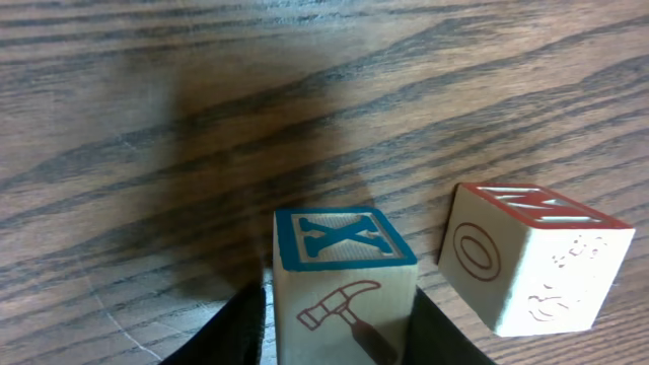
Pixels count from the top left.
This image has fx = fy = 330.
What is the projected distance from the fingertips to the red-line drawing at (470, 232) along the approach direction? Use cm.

About 0.6 centimetres.

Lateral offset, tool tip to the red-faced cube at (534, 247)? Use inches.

Right: 1.9 inches.

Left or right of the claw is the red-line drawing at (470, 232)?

Right.

